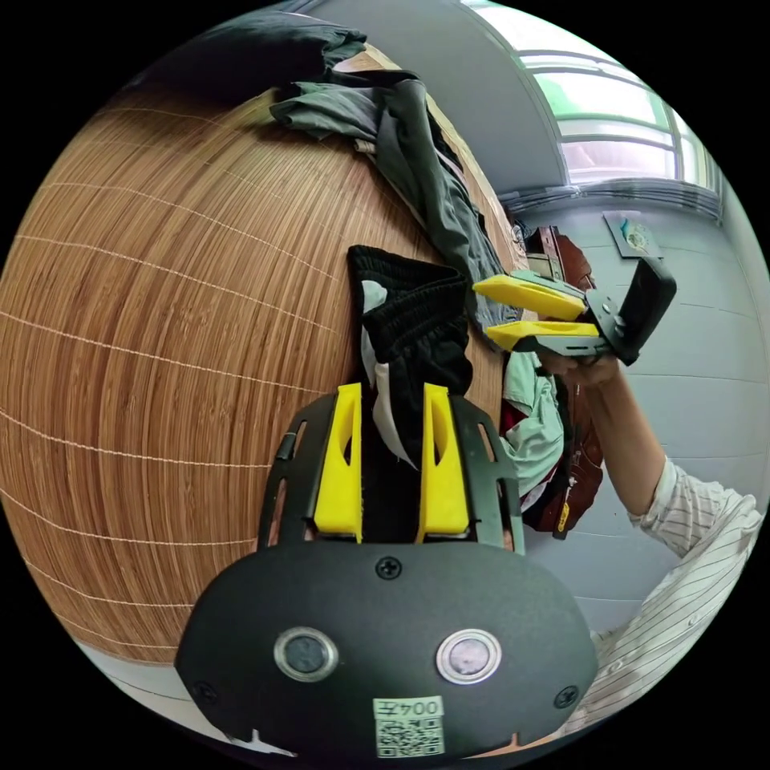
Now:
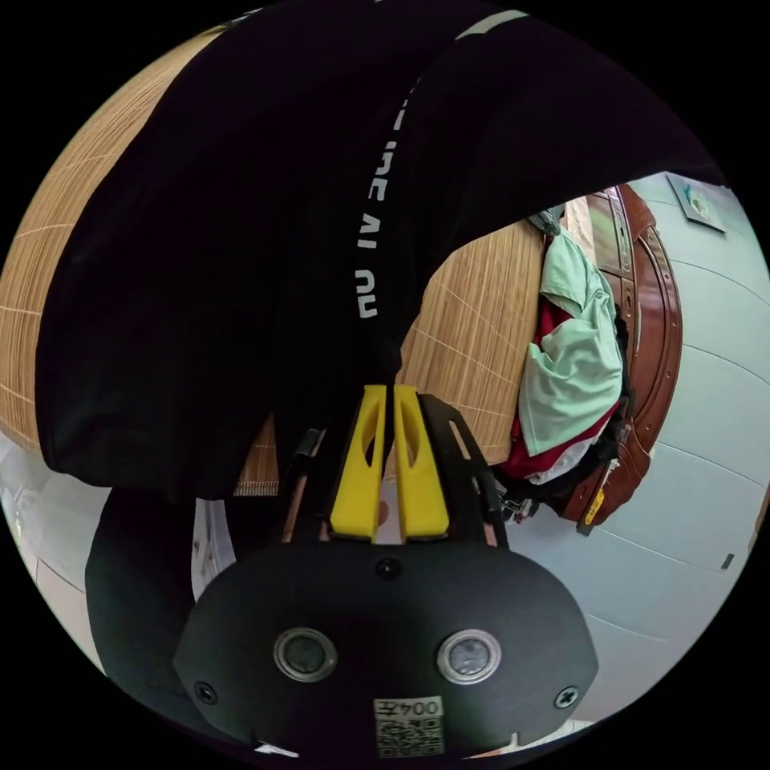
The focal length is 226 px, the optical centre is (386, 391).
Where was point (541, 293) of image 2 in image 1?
[503, 399]
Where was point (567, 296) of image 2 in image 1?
[522, 401]
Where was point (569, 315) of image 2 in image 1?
[524, 415]
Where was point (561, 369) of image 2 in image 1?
[520, 454]
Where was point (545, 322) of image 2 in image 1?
[508, 419]
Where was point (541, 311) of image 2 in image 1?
[504, 410]
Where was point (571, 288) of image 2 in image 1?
[524, 394]
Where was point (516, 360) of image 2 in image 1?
hidden
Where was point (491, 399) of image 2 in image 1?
hidden
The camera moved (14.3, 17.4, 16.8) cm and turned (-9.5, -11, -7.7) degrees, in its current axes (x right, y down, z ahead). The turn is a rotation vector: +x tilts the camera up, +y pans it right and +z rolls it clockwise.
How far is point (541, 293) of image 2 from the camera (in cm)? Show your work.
In image 1: (503, 399)
Lens distortion: too large to triangulate
Depth ≈ 36.7 cm
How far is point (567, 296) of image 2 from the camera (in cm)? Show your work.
In image 1: (522, 401)
Lens distortion: too large to triangulate
Depth ≈ 31.7 cm
